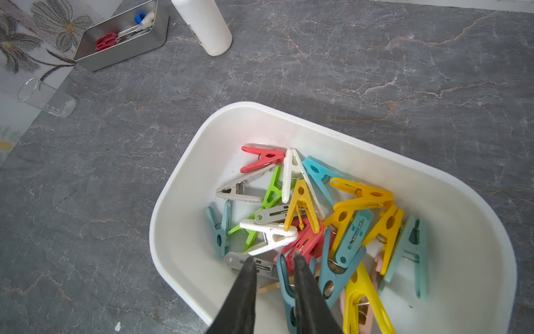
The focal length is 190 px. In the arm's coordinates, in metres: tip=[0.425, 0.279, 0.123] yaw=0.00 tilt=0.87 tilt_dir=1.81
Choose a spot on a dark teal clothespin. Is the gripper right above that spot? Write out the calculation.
Dark teal clothespin: pixel (283, 274)
Going straight down, the gripper lands at: (295, 258)
Offset right in the picture ≈ -0.012 m
Offset up in the picture ≈ -0.013 m
Picture right, in the arm's axes = (cos(yaw), sin(yaw)) = (cos(0.00), sin(0.00)) = (1.000, 0.000)
Picture up, in the arm's axes = (-sin(yaw), cos(yaw)) = (0.000, 1.000)
Move = offset right · picture right + offset up · picture up = -0.012 · (1.000, 0.000) + (-0.013) · (0.000, 1.000) = (-0.012, -0.013) m
Goal = tip + move = (0.425, 0.279) + (-0.012, -0.013) = (0.413, 0.266) m
Distance to move = √((-0.012)² + (-0.013)²) = 0.018 m
Lined up (within 0.02 m)? 0.018 < 0.02, so yes
